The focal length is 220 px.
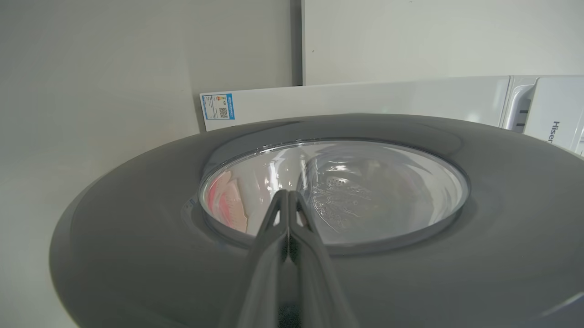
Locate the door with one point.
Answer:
(137, 237)

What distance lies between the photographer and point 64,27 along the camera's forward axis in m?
0.37

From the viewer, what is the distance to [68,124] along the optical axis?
37.5 centimetres

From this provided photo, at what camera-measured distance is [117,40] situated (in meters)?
0.46

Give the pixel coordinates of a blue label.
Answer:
[218, 106]

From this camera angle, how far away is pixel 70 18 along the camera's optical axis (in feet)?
1.24

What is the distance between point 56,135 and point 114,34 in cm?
25.0

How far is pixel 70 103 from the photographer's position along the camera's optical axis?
1.244 feet

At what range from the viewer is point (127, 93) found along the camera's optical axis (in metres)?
0.47

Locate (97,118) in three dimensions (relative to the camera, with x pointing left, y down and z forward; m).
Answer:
(0.378, -0.115, 0.419)

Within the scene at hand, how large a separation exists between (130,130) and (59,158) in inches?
5.58

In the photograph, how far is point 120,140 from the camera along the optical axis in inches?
18.00

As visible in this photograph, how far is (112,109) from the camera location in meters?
0.45

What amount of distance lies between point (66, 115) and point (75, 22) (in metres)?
0.18

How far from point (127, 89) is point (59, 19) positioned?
0.15 meters

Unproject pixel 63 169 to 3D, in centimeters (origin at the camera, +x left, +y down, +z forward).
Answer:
(39.2, -1.4, 36.5)
